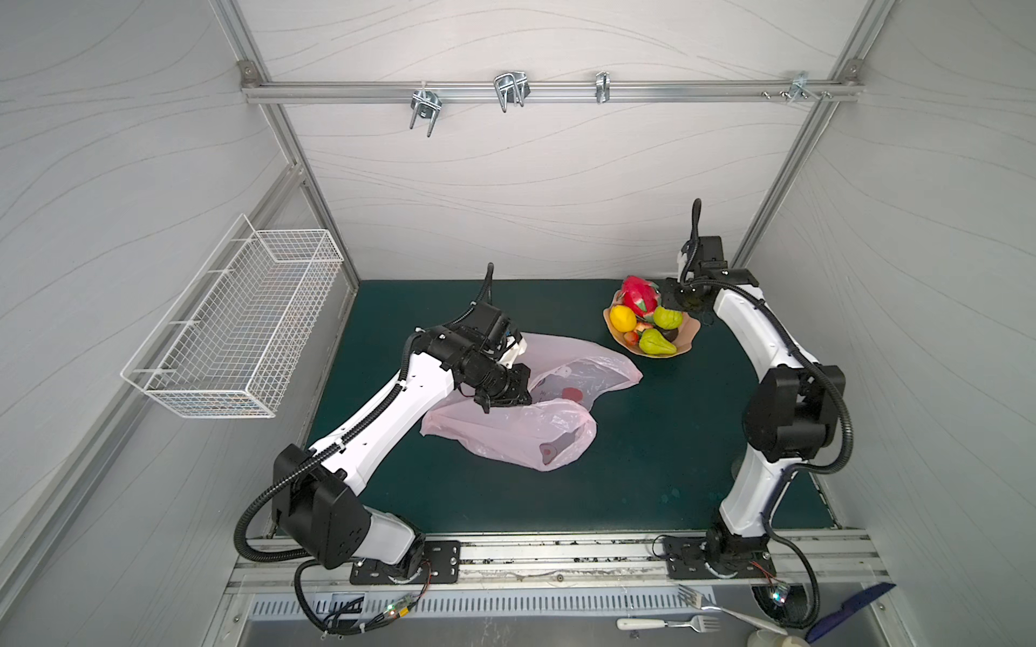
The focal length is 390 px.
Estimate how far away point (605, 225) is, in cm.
110.2
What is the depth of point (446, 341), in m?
0.56
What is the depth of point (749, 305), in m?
0.61
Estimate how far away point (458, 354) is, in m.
0.54
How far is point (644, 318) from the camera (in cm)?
108.5
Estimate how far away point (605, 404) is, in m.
0.97
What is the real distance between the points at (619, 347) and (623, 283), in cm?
19.2
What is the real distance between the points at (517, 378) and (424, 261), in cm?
67.9
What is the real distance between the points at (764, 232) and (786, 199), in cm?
10.8
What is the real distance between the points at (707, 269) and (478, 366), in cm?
43.1
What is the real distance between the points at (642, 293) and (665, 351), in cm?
16.6
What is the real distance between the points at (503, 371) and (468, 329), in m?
0.11
